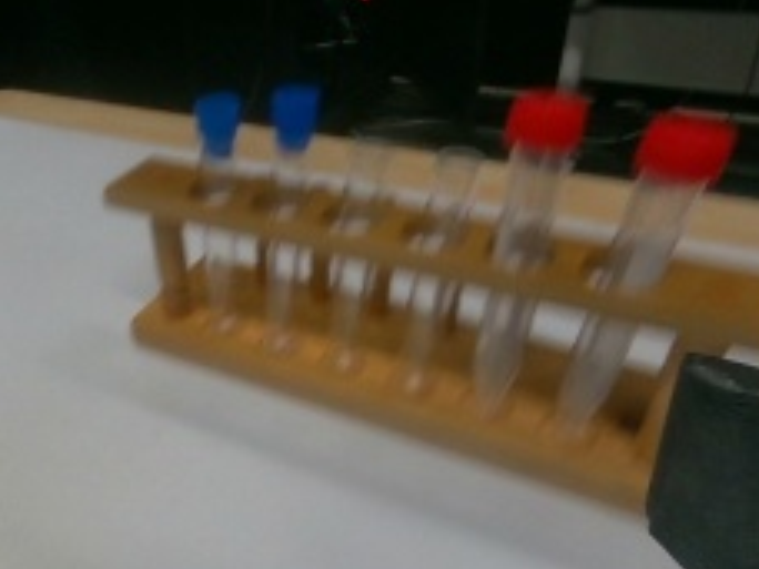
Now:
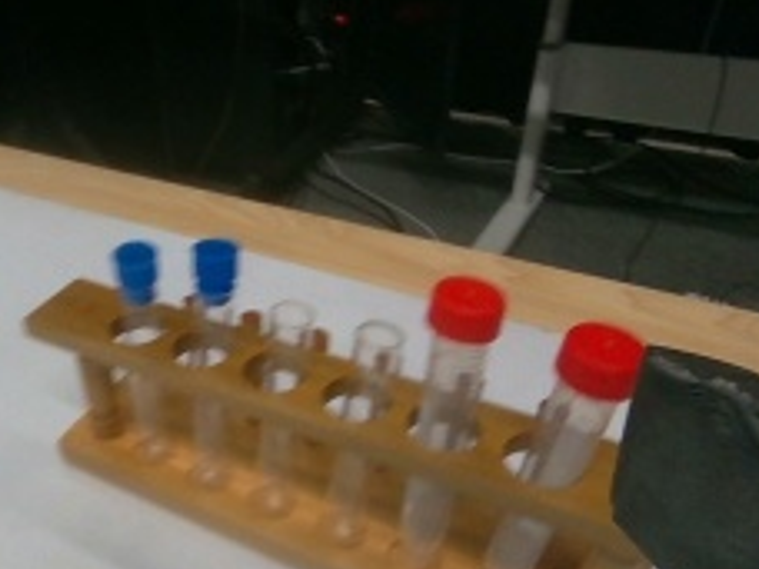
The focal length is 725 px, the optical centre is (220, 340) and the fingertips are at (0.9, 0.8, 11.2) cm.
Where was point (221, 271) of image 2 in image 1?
[299, 117]
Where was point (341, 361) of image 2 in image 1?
[414, 207]
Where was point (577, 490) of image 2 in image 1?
[658, 290]
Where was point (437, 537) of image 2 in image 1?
[509, 381]
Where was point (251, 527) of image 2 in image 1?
[324, 386]
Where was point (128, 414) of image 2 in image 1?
[199, 295]
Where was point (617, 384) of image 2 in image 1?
[698, 169]
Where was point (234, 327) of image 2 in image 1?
[310, 181]
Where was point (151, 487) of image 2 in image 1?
[223, 358]
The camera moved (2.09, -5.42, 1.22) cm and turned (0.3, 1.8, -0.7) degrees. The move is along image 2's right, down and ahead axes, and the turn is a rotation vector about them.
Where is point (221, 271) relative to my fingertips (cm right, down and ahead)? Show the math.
Match in image 1: (299, 117)
Lens distortion: small
Corrected for the turn = (299, 117) rotated by (-0.3, -1.8, 0.7) degrees = (279, 123)
Disparity in y = 123 - 271 = -148 px
Pixels from centre = 123 - 340 = -217 px
Depth = (focal length · move down - pixels from centre · move ahead) / disparity = (725 · (-5.42) - (-217) · 1.22) / (-148) = (-3929.5 - (-264.74)) / (-148) = -3664.76 / (-148) = 24.8 cm
Right of the camera = (x - centre x) · depth / focal length = (221 - 220) · 24.8 / 725 = 0.0 cm
Down from the camera = (y - centre y) · depth / focal length = (271 - 340) · 24.8 / 725 = -2.4 cm
From the fingertips = (right, down, depth) - fingertips = (0.0, -2.4, 24.8) - (0.9, 0.8, 11.2) = (-0.9, -3.2, 13.6) cm
Between the fingers? no
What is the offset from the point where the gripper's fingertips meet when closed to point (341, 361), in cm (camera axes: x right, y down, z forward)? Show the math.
Match in image 1: (414, 207)
Lens distortion: small
Corrected for the turn = (414, 207) rotated by (-0.3, -1.8, 0.7) degrees = (391, 214)
Disparity in y = 214 - 361 = -147 px
Pixels from centre = 214 - 340 = -126 px
Depth = (focal length · move down - pixels from centre · move ahead) / disparity = (725 · (-5.42) - (-126) · 1.22) / (-147) = (-3929.5 - (-153.72)) / (-147) = -3775.78 / (-147) = 25.7 cm
Right of the camera = (x - centre x) · depth / focal length = (341 - 220) · 25.7 / 725 = 4.3 cm
Down from the camera = (y - centre y) · depth / focal length = (361 - 340) · 25.7 / 725 = 0.7 cm
From the fingertips = (right, down, depth) - fingertips = (4.3, 0.7, 25.7) - (0.9, 0.8, 11.2) = (3.4, -0.1, 14.5) cm
Between the fingers? no
